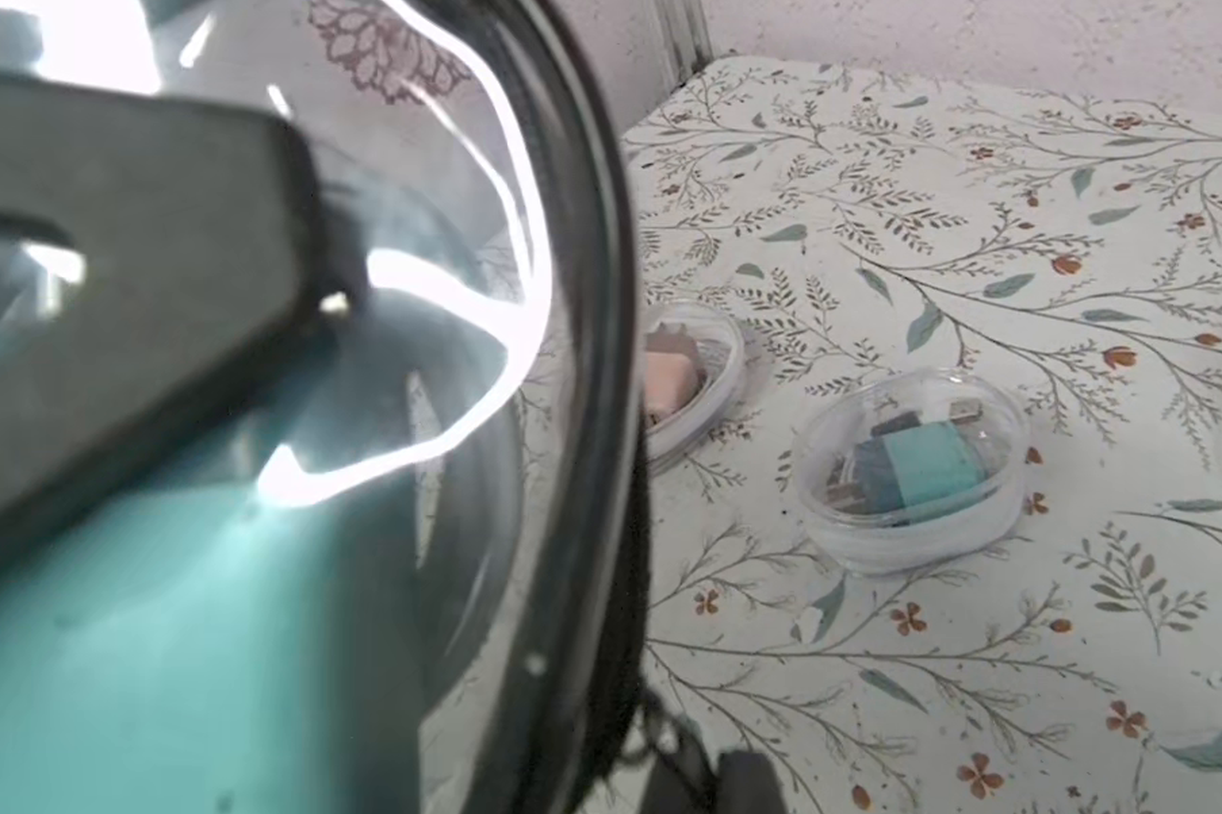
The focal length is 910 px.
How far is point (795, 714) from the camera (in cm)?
35.4
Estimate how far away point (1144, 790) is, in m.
0.305
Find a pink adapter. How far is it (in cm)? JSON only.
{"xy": [673, 373], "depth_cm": 47.3}
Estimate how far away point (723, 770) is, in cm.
9.0
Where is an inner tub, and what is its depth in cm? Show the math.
Position in the image: (998, 468)
Edge pixels: (792, 498), (1030, 443)
Apparent size = sqrt((1030 - 792)**2 + (498 - 443)**2) = 244 px
Physical size ~ 10.6 cm
Depth = focal length * physical size / apparent size = 910 * 10.6 / 244 = 39.5 cm
